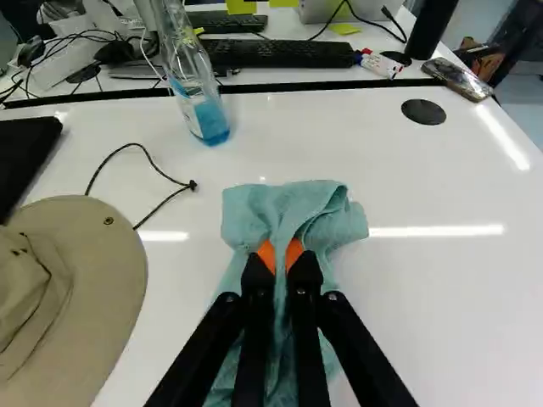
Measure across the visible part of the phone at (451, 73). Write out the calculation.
True span ~ 17.1 cm
Opposite edges: (428, 59), (488, 97)
Span in the image = sqrt((488 - 428)**2 + (97 - 59)**2) = 71 px
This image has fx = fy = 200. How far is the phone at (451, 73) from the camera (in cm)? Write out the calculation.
Depth = focal length * true span / span in the image = 200 * 17.1 / 71 = 48.2 cm
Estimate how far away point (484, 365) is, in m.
0.207
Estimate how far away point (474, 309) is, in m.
0.236
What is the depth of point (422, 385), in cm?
20.0
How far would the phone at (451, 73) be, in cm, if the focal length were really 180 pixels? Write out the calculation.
Depth = focal length * true span / span in the image = 180 * 17.1 / 71 = 43.4 cm
